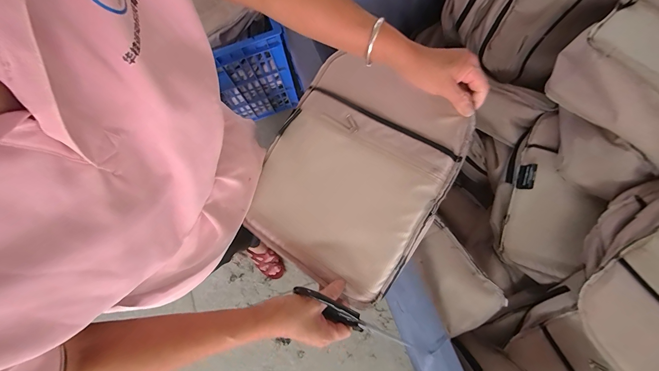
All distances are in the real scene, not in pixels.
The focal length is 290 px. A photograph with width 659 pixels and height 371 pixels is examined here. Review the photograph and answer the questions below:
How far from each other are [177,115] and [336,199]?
0.876 ft

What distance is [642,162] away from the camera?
542 mm

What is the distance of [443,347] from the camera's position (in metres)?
0.48

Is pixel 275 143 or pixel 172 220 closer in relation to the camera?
pixel 172 220

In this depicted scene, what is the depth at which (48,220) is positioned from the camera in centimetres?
18.4

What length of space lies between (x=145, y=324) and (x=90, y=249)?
0.637 ft

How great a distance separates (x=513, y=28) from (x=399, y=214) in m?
0.61

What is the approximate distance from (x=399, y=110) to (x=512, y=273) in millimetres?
482

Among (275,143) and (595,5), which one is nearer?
(275,143)

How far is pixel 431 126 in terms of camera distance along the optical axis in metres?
0.44

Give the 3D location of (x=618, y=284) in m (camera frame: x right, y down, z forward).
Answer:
(0.461, 0.158, 0.467)

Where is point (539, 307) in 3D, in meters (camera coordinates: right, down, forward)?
(0.428, 0.249, 0.597)

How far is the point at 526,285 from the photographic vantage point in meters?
0.66

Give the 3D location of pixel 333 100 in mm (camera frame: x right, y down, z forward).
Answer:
(6, -142, 491)

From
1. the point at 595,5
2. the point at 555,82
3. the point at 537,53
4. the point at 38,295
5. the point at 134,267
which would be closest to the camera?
the point at 38,295

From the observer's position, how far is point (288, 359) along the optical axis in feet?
3.75

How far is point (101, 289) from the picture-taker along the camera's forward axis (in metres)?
0.23

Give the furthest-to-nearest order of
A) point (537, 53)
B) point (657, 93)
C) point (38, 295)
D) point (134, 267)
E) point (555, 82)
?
point (537, 53), point (555, 82), point (657, 93), point (134, 267), point (38, 295)

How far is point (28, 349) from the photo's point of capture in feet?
0.63

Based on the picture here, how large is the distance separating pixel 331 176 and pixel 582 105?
1.633 feet

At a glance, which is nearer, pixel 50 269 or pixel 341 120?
pixel 50 269

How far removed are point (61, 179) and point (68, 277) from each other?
7.0cm

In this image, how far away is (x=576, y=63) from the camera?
54.7 cm
